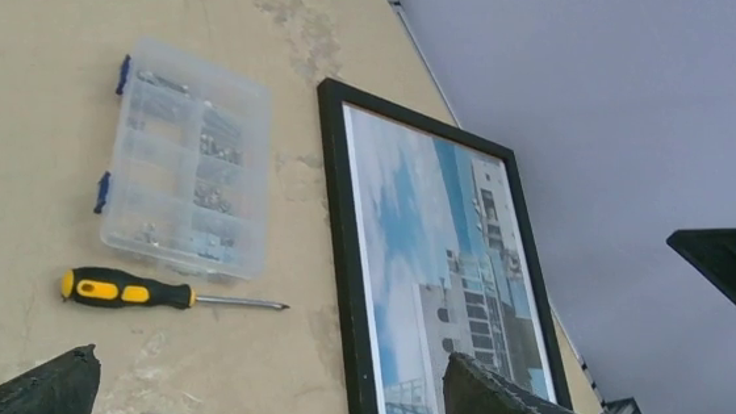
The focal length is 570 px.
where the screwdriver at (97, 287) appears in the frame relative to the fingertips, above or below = above
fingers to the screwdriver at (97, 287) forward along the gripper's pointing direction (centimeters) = 18
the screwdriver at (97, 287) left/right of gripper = left
